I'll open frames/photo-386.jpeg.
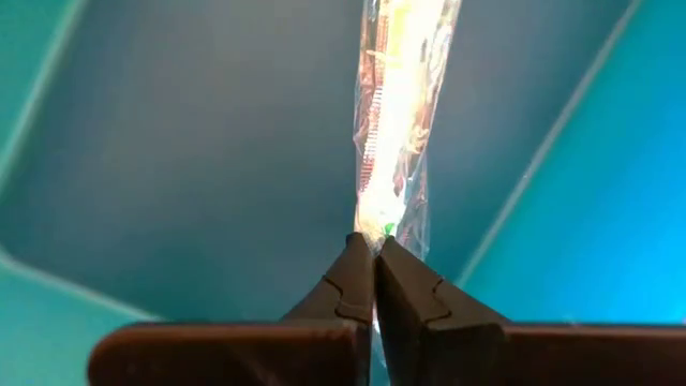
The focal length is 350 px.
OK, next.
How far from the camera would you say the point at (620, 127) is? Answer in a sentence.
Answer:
Its depth is about 12.0 cm.
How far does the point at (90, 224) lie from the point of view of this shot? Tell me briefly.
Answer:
Roughly 12.2 cm from the viewpoint.
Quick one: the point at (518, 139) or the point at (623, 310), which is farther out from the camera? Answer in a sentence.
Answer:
The point at (518, 139) lies farther out.
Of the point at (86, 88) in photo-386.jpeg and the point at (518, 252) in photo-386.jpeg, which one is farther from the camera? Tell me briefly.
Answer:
Probably the point at (518, 252) in photo-386.jpeg.
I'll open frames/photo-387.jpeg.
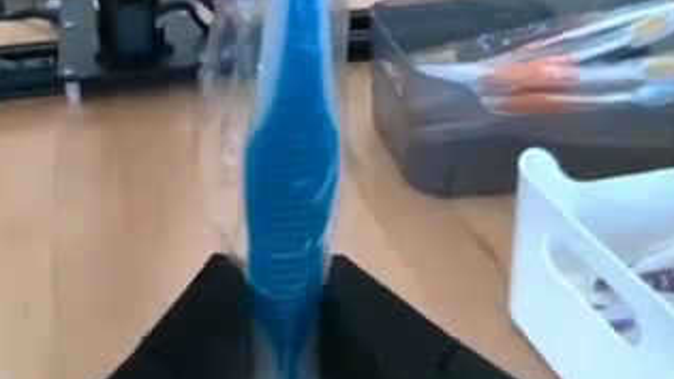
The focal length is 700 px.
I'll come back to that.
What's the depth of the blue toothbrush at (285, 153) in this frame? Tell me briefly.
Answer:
Roughly 8.7 cm.
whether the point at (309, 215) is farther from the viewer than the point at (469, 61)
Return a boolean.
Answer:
False
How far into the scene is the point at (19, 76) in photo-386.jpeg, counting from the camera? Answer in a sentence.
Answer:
The point at (19, 76) in photo-386.jpeg sits about 11.0 cm away.
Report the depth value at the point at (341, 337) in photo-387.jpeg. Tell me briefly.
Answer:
Close to 8.6 cm.
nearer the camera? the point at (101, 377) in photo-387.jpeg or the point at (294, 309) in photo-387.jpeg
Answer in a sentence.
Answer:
I'd say the point at (294, 309) in photo-387.jpeg.
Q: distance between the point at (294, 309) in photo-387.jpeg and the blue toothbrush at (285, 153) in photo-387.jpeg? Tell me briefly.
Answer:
~2.1 cm
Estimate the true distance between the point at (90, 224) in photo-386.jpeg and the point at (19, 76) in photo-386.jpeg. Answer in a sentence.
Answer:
It's about 5.2 cm.
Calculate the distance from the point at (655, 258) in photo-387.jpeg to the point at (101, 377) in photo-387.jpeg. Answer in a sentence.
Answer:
I get 26.7 cm.
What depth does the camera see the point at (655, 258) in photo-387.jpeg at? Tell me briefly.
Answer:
35.9 cm, roughly.
